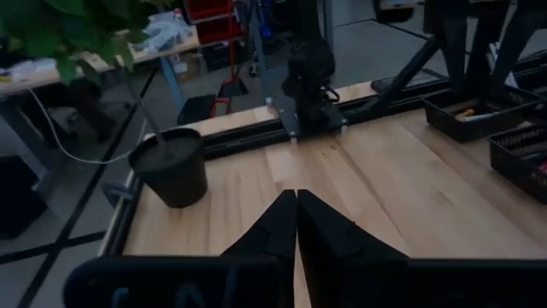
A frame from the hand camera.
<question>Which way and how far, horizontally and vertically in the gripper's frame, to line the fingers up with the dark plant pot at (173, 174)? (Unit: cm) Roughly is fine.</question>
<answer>You'd move 17 centimetres to the left and 11 centimetres down.</answer>
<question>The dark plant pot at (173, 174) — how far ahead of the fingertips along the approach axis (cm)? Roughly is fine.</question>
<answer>Around 29 centimetres to go.</answer>
